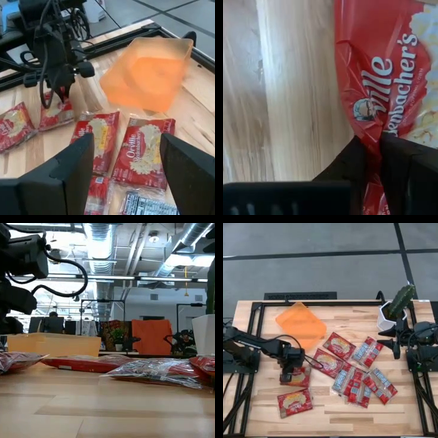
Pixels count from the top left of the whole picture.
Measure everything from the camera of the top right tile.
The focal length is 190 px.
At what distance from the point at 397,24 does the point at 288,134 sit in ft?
0.28

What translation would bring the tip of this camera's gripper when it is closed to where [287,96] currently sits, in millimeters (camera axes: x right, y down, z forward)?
(-47, -27, 10)

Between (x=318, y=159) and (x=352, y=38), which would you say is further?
(x=318, y=159)

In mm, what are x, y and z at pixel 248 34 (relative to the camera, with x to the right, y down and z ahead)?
(-44, -40, 110)

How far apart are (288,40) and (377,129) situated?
0.07 metres

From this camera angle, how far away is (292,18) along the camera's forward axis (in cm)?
11.0

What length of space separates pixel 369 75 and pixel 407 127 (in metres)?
0.04

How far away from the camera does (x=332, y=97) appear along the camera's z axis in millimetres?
119

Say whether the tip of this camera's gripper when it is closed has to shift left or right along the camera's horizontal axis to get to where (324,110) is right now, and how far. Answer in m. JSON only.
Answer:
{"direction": "left", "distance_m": 0.026}

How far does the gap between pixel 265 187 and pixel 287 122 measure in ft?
0.28

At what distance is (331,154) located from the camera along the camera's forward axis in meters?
0.13

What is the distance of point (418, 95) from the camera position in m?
0.10

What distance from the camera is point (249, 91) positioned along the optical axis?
11.6 centimetres

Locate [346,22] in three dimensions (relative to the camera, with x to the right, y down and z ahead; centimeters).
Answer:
(0.8, -3.9, 8.9)

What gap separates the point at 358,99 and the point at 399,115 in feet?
0.08

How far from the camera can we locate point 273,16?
0.357ft

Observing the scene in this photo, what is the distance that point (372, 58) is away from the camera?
3.58 inches

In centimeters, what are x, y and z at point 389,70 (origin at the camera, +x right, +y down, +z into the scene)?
(2.9, -1.8, 9.2)

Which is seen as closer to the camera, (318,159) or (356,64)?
(356,64)

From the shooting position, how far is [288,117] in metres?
0.12

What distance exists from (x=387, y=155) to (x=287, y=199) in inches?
1.76

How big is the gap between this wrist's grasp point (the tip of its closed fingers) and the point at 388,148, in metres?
0.03

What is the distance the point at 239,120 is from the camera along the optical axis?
4.70 inches
